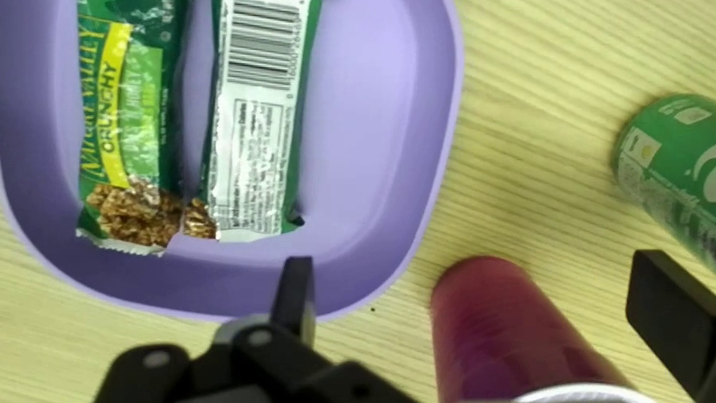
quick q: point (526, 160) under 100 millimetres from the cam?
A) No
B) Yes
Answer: A)
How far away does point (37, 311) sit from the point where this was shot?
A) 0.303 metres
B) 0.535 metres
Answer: A)
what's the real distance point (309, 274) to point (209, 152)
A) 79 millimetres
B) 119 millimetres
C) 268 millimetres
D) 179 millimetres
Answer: B)
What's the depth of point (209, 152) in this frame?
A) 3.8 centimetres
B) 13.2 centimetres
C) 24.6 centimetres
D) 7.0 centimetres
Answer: C)
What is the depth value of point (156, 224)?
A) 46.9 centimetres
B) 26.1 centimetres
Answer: B)
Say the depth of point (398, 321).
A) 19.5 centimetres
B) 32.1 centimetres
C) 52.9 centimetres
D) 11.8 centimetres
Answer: B)
